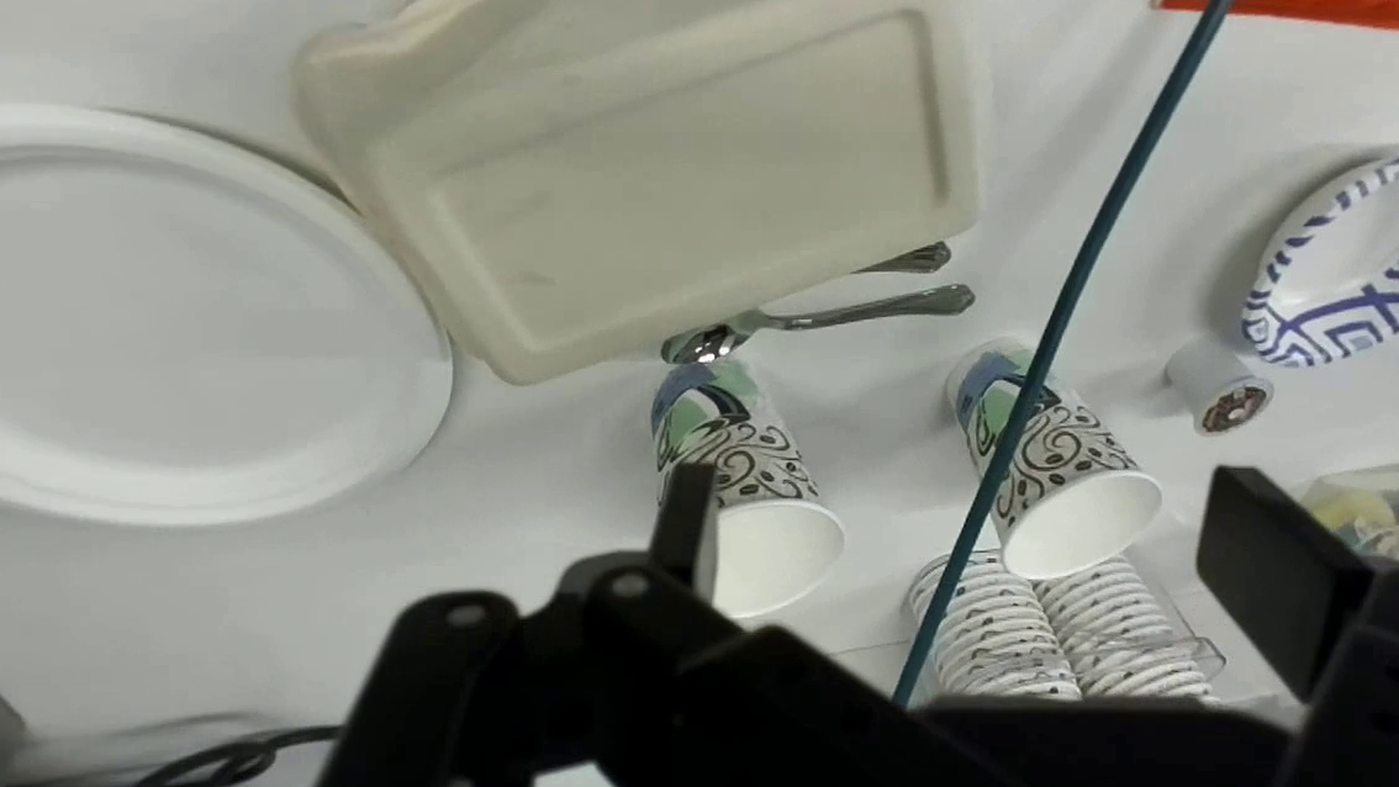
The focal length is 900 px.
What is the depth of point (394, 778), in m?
0.08
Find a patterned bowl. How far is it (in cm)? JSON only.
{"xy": [1381, 252], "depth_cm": 53.1}
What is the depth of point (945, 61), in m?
0.29
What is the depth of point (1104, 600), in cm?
67.4
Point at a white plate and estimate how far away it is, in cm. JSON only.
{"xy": [201, 325], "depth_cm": 37.1}
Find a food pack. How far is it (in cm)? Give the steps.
Location: (693, 189)
Edge pixels: (359, 212), (966, 47)
Apparent size = sqrt((966 - 359)^2 + (212 - 47)^2) = 629 px
Real size: about 20.1 cm
Depth = focal length * real size / apparent size = 900 * 20.1 / 629 = 28.8 cm
